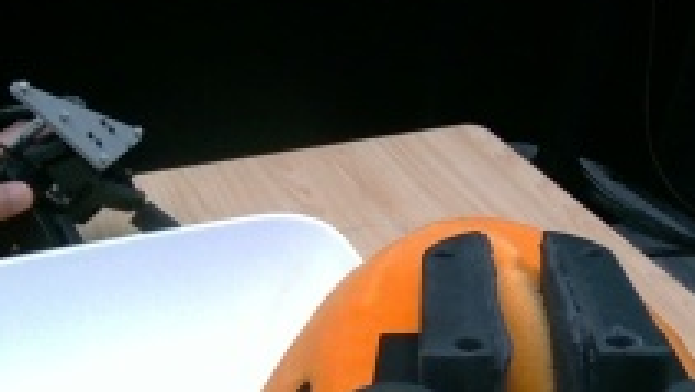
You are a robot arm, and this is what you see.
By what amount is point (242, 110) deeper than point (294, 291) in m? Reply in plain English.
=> Roughly 1.17 meters farther from the camera.
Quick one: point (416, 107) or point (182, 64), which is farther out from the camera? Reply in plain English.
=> point (416, 107)
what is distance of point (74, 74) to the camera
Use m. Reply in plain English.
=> Roughly 1.41 meters from the viewpoint.
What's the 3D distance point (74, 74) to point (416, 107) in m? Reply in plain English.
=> My estimate is 0.75 meters.
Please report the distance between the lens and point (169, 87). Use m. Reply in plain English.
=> 1.49 meters.
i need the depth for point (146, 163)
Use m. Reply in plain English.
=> It's 1.56 meters away.
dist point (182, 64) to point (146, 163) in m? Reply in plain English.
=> It comes to 0.22 meters.
